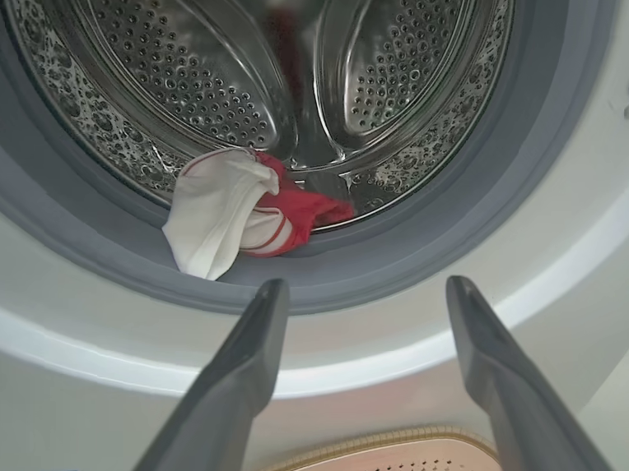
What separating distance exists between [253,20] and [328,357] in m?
0.332

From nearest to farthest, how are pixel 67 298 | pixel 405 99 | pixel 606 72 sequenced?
pixel 606 72
pixel 67 298
pixel 405 99

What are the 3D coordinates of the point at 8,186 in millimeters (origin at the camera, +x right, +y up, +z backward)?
(-144, 24, -204)

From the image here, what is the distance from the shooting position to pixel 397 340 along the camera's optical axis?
9.94 inches

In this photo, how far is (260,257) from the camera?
27.4cm

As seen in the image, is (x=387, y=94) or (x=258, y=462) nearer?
(x=258, y=462)

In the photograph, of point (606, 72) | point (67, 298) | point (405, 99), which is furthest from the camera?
point (405, 99)

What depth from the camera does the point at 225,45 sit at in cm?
42.0

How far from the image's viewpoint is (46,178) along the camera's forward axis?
21.6 centimetres

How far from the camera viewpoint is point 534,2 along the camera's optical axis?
16.9 centimetres

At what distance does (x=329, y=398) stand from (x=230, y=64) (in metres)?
0.346

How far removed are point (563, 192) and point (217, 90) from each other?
37.3 cm

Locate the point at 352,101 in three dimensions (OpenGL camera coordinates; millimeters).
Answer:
(45, 157, -467)

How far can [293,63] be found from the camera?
433mm

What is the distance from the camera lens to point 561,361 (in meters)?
0.261

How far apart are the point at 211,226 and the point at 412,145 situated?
29.7cm

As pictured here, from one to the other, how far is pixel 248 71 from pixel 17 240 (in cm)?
29.2

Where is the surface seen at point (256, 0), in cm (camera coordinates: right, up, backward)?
(-5.6, 22.8, -38.9)

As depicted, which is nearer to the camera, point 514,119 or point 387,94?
point 514,119

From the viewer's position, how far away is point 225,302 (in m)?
0.242

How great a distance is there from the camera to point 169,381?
0.259 metres

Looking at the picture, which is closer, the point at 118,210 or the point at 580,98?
the point at 580,98

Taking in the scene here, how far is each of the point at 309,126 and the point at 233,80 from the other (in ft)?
0.319
